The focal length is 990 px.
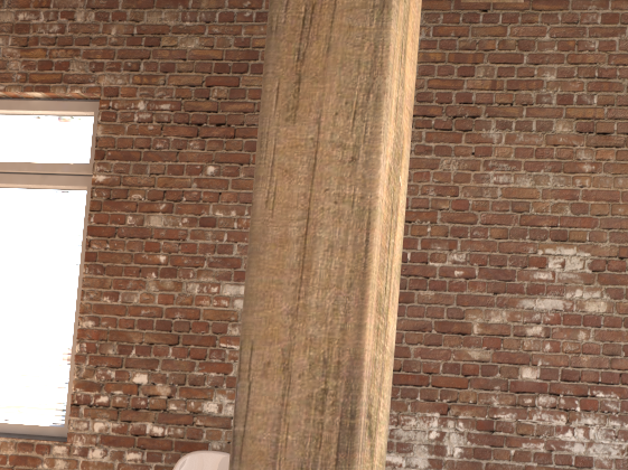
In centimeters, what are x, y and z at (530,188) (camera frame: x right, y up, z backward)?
(103, 23, -474)

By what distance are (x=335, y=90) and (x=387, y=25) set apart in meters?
0.18

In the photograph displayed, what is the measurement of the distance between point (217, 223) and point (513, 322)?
5.21 feet

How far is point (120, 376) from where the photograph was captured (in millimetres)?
5136

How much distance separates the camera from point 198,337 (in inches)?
199

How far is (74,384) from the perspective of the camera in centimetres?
520

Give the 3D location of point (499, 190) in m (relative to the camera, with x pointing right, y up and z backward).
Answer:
(0.89, 0.22, -4.79)

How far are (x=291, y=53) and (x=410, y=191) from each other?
2671mm

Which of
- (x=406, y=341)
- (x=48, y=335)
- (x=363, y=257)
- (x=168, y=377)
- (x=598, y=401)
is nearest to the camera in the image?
(x=363, y=257)

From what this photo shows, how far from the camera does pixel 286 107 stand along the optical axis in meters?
2.28

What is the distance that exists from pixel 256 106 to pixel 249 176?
36 cm

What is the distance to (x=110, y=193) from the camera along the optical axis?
5.37 metres

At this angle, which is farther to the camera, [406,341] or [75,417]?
[75,417]

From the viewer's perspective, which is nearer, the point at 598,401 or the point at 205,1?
the point at 598,401

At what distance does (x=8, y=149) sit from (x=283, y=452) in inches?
158

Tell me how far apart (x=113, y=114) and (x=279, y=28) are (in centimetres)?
327

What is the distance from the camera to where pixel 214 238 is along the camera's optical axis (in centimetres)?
515

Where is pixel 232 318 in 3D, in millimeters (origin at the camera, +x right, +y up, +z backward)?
(-406, -420, -5040)

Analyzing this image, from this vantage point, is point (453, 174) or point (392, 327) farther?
point (453, 174)

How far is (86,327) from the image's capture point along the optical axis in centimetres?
525

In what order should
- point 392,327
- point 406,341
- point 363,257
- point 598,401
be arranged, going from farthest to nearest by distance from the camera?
point 406,341
point 598,401
point 392,327
point 363,257

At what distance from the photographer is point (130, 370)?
5.13m

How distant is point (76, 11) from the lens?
564 cm
